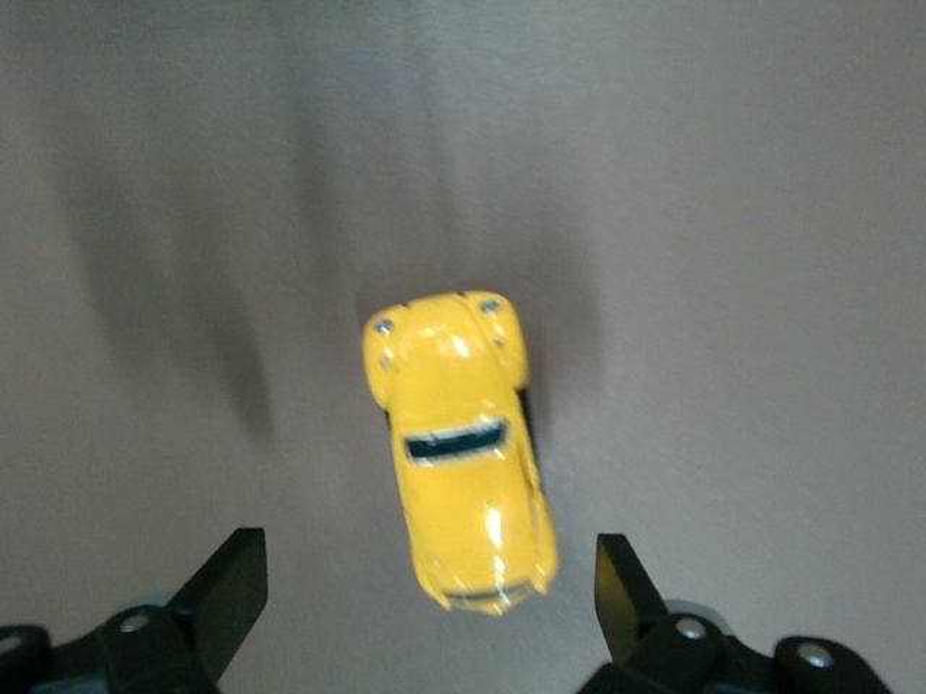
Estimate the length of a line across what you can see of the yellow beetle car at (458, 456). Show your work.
Actual size ≈ 4.0 cm
Opposite edges: (395, 469), (531, 442)
Size in the image = √((531 − 395)² + (469 − 442)²) = 139 px
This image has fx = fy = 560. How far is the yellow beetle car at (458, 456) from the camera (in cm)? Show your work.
Distance = focal length × actual size ÷ size in the image = 560 × 4.0 ÷ 139 = 16.1 cm
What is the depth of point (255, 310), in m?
0.176
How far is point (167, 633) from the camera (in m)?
0.103
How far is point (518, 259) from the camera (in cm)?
17.4
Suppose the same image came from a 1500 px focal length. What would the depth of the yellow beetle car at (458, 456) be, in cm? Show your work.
Distance = focal length × actual size ÷ size in the image = 1500 × 4.0 ÷ 139 = 43.2 cm
